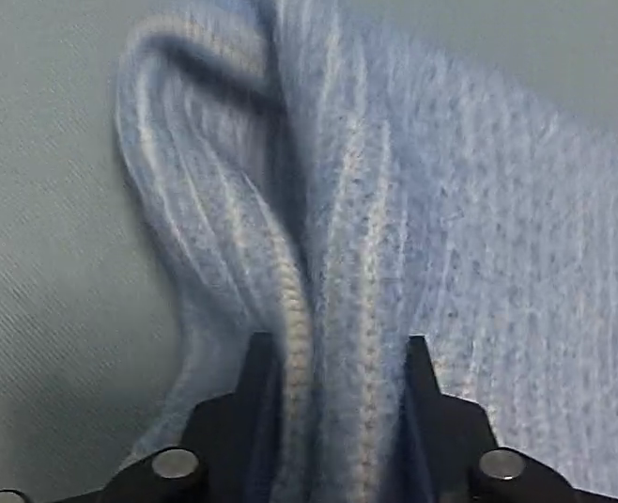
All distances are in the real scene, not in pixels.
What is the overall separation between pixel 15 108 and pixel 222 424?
131 millimetres

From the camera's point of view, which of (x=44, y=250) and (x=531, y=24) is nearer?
(x=44, y=250)

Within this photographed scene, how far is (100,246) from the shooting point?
0.168 meters

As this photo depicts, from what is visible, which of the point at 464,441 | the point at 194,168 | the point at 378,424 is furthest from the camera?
the point at 194,168

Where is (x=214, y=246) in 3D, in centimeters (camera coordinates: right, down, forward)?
(-2.4, -0.1, 14.3)

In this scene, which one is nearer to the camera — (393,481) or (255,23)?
(393,481)

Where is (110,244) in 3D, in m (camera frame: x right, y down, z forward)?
(-0.061, -0.001, 0.169)

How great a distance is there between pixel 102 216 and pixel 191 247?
1.64 inches

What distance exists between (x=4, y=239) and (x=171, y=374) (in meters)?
0.065

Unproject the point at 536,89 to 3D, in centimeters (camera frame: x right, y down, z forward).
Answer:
(10.5, -7.3, 24.2)

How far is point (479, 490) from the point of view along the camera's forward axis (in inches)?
2.99

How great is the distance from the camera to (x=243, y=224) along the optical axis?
14.1 centimetres

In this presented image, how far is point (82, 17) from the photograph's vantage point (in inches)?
7.04

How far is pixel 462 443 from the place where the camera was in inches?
3.44

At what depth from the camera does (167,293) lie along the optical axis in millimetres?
172

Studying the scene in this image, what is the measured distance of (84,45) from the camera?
0.581 ft

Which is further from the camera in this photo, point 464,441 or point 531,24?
point 531,24

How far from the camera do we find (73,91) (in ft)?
0.568

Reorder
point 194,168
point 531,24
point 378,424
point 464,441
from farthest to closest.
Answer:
point 531,24
point 194,168
point 378,424
point 464,441

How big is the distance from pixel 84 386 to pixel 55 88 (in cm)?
9.5

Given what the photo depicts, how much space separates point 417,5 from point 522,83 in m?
0.060

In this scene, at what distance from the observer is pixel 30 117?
16.6 centimetres

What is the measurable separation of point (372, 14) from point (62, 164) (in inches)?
5.39
